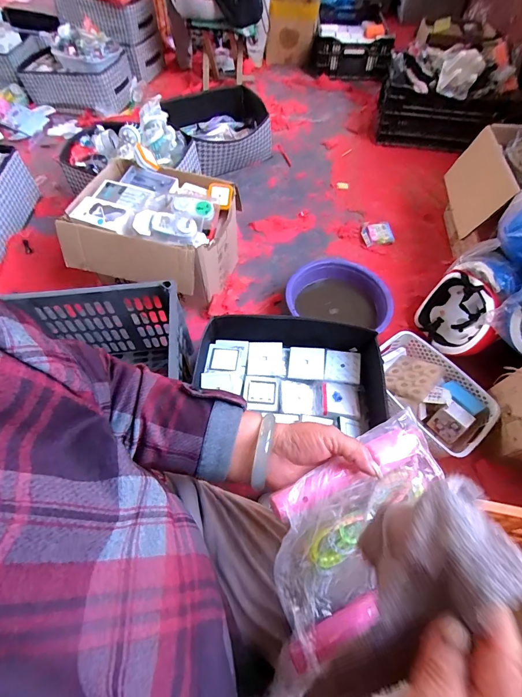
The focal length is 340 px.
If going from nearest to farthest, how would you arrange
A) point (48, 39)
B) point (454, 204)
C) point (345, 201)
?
point (454, 204) < point (345, 201) < point (48, 39)

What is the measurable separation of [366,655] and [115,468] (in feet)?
0.669

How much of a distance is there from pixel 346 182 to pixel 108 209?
977mm

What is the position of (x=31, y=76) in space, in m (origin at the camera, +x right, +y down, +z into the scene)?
(-1.202, -1.423, 1.786)

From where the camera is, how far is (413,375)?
2.863ft

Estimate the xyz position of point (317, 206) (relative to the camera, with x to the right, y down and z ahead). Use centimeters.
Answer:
(22.2, -55.5, 132.9)

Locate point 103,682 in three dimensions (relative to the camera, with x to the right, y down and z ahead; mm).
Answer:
(-76, 161, 164)

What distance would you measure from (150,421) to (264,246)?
98.5cm

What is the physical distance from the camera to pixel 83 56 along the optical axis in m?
1.622

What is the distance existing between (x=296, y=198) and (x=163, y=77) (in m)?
1.231

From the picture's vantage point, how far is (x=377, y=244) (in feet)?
4.008

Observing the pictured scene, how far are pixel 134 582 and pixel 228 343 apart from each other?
690mm

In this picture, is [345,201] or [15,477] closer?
[15,477]

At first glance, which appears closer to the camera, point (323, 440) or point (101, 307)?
point (323, 440)

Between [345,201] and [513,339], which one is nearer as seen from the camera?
[513,339]

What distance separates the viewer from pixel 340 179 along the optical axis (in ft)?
4.700

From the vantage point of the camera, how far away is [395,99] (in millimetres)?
1411

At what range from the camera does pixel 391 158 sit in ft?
4.951

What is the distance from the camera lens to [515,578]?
0.182m

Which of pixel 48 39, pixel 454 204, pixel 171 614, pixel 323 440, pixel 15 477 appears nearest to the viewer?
pixel 15 477

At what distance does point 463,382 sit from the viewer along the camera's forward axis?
0.856 meters

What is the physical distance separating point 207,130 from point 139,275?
38.26 inches

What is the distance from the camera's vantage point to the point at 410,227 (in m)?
1.290
